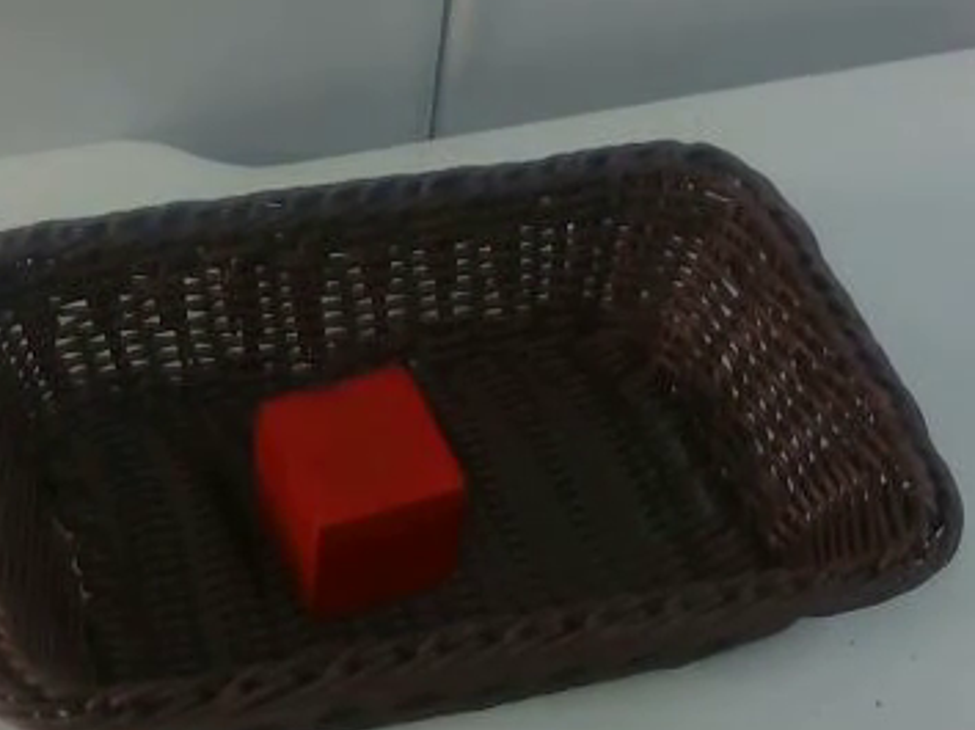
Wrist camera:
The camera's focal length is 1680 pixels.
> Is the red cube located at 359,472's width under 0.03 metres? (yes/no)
no
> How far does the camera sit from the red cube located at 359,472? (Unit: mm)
Approximately 493 millimetres.
